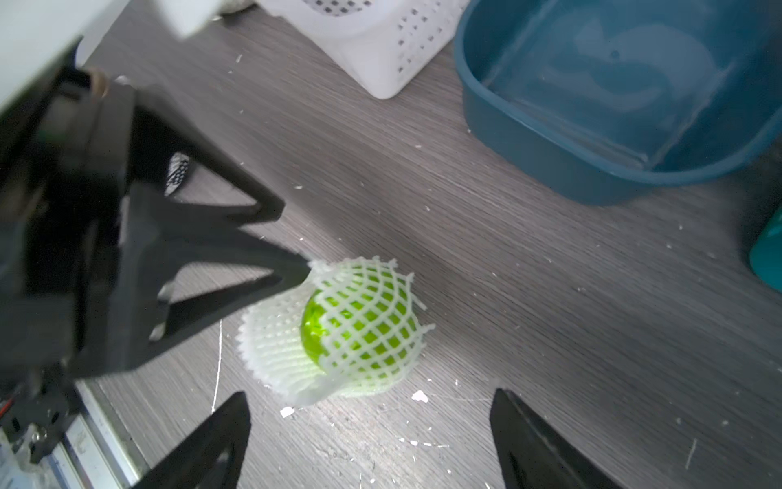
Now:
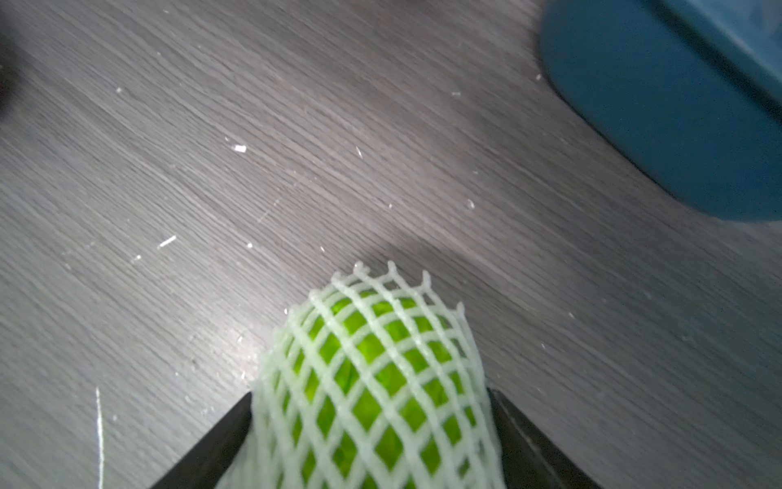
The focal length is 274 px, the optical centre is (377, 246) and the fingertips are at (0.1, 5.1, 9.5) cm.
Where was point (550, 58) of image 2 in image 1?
[469, 120]
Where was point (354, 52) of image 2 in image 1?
[360, 130]
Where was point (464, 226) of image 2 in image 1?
[422, 221]
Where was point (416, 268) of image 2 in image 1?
[393, 248]
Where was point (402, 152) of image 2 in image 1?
[386, 181]
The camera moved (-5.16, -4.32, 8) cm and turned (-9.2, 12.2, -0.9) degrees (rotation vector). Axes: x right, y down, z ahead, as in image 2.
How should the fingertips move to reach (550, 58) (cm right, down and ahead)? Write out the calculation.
Match in image 1: (469, 120)
Lens distortion: small
Corrected for the turn = (469, 120) rotated by (9.2, -12.2, 0.9) degrees = (415, 71)
Shift in x = 415 - 550 = -135 px
Pixels from centre = 415 - 377 = 38 px
Depth = (focal length * move right - pixels from centre * move ahead) / shift = (274 * (-5.16) - 38 * 8) / (-135) = (-1413.84 - 304) / (-135) = -1717.84 / (-135) = 12.7 cm
Right of the camera ≈ 8.0 cm
Down from the camera ≈ -8.1 cm
Offset = (right, down, depth) - fingertips = (8.0, -8.1, 12.7) - (0.1, 5.1, 9.5) = (7.9, -13.2, 3.2) cm
If I closed now, would that point be between the fingertips? no
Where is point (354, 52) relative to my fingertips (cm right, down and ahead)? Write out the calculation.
Match in image 1: (360, 130)
Lens distortion: small
Corrected for the turn = (360, 130) rotated by (9.2, -12.2, 0.9) degrees = (298, 67)
Shift in x = 298 - 354 = -56 px
Pixels from centre = 298 - 377 = -79 px
Depth = (focal length * move right - pixels from centre * move ahead) / shift = (274 * (-5.16) - (-79) * 8) / (-56) = (-1413.84 - (-632)) / (-56) = -781.84 / (-56) = 14.0 cm
Right of the camera ≈ -1.2 cm
Down from the camera ≈ -9.3 cm
Offset = (right, down, depth) - fingertips = (-1.2, -9.3, 14.0) - (0.1, 5.1, 9.5) = (-1.3, -14.4, 4.5) cm
If I closed now, would that point be between the fingertips? no
